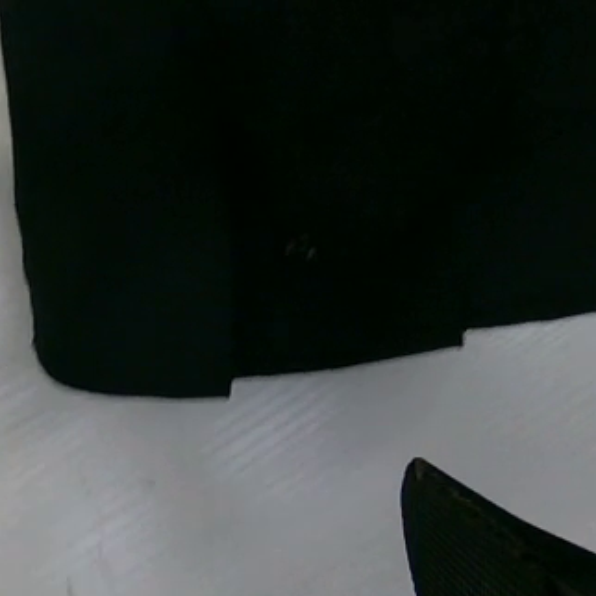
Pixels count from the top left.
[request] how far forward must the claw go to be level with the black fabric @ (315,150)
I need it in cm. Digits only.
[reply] 8.5
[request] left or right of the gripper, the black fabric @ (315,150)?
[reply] right
